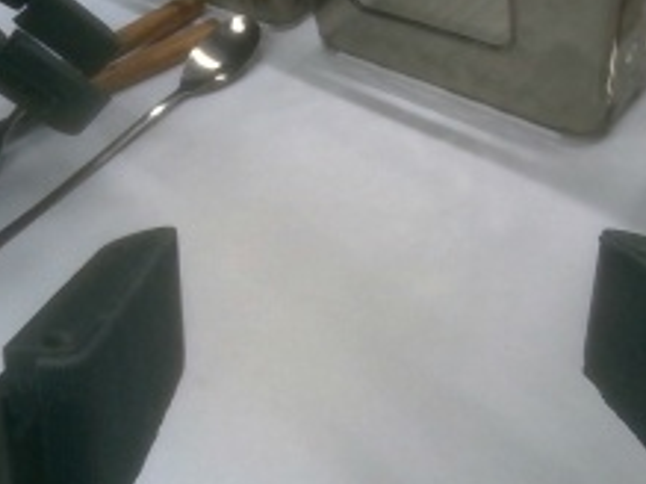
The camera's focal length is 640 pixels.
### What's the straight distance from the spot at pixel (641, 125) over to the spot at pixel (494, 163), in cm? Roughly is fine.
6 cm

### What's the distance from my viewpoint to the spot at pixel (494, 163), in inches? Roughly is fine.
10 in

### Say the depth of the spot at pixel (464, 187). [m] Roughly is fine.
0.24 m

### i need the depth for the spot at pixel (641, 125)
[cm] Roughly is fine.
24 cm

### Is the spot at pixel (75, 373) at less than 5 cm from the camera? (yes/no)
no

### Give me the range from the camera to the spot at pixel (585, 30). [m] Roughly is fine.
0.21 m

